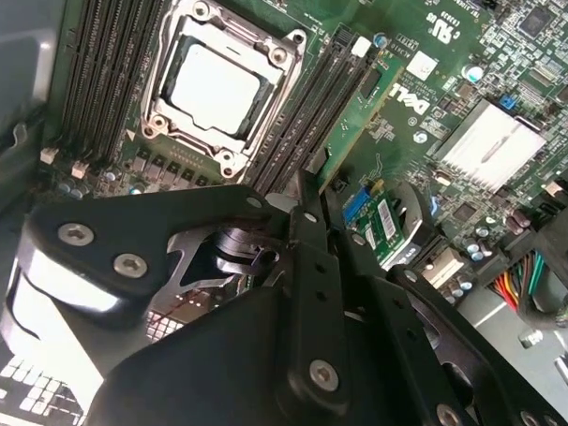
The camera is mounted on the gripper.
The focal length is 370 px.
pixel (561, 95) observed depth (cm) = 20.6
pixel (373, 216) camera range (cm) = 22.3
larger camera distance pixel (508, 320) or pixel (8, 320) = pixel (508, 320)
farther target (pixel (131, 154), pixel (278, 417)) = pixel (131, 154)
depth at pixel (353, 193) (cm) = 25.3
